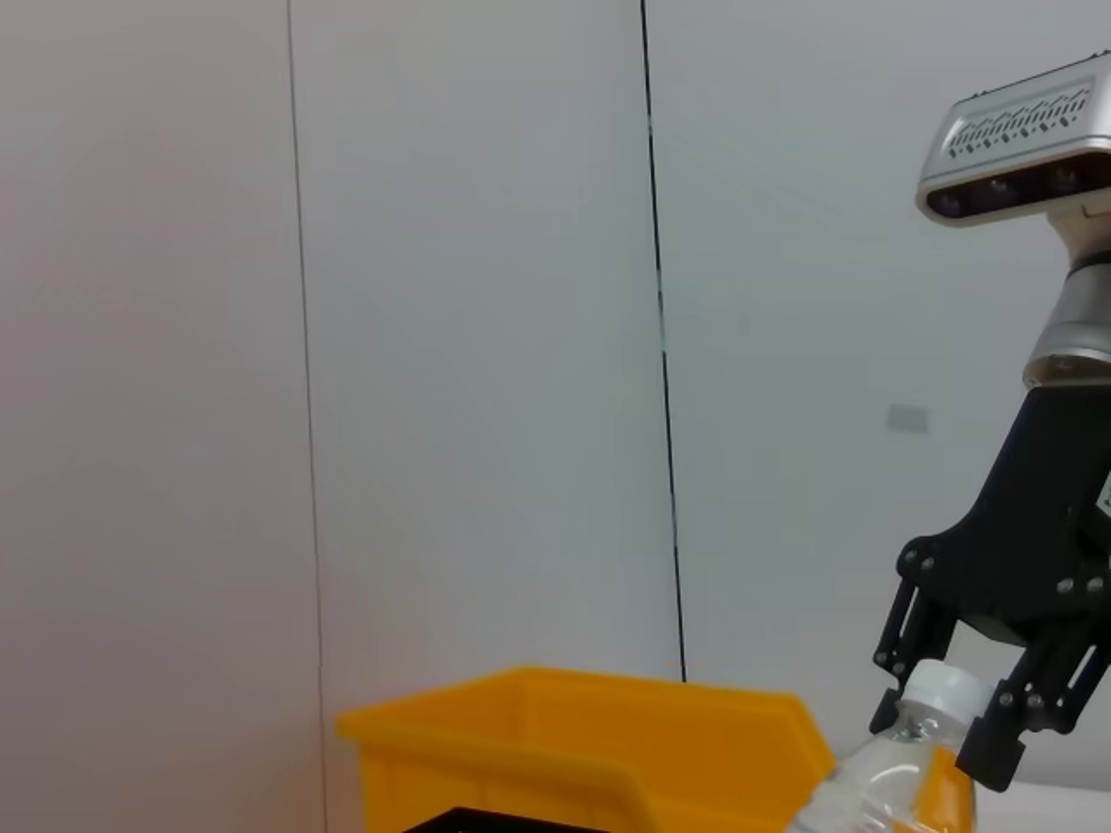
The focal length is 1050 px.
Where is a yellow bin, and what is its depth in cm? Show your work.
Position in the image: (662, 759)
Edges: (360, 750), (828, 750)
Apparent size = 828 - 360 = 468 px
Actual size ≈ 22.2 cm
Distance = focal length * actual size / apparent size = 1050 * 22.2 / 468 = 49.8 cm
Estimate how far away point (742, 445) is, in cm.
86.7
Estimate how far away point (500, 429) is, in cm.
72.3
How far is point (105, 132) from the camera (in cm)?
49.9
